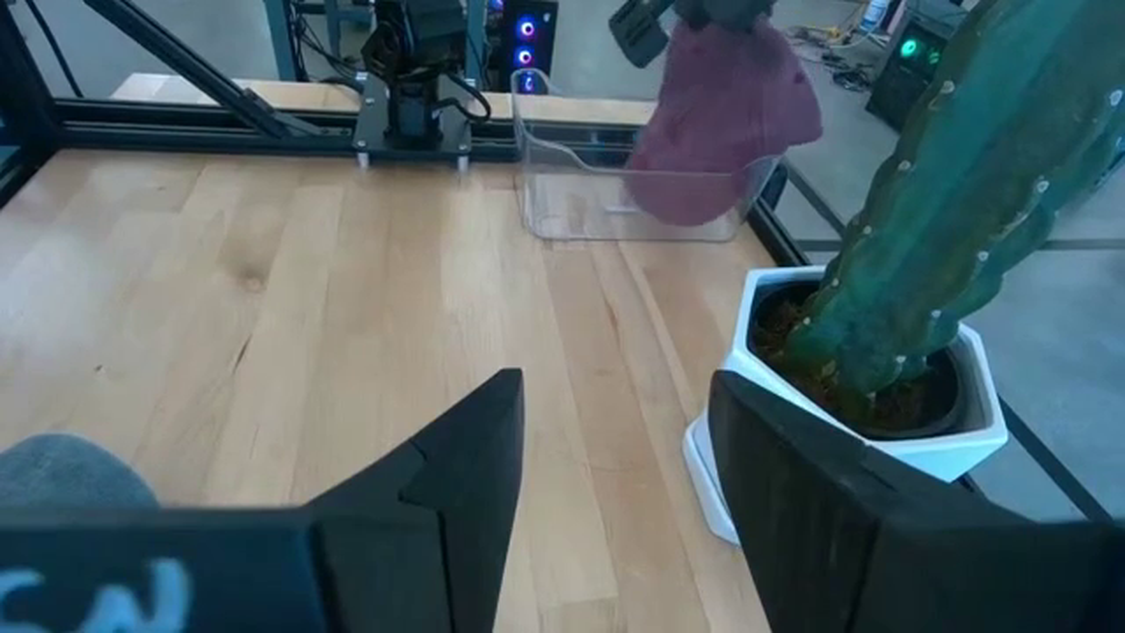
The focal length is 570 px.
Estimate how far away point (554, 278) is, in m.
0.519
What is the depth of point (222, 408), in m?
0.376
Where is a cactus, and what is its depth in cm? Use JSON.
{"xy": [914, 210], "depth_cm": 23.2}
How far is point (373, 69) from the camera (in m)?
0.581
